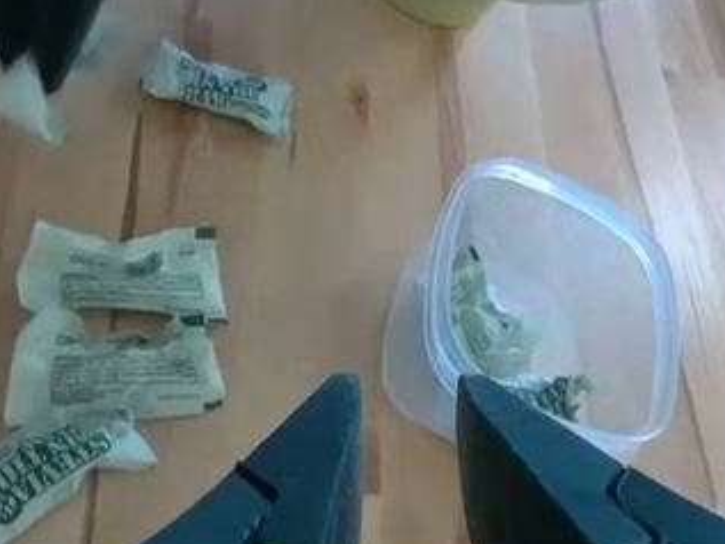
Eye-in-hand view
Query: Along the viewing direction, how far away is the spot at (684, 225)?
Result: It's 35.1 centimeters away.
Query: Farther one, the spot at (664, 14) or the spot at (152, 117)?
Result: The spot at (664, 14).
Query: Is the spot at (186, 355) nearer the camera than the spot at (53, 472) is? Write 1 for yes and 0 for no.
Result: 0
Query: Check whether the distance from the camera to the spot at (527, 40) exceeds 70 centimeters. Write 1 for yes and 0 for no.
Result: 0
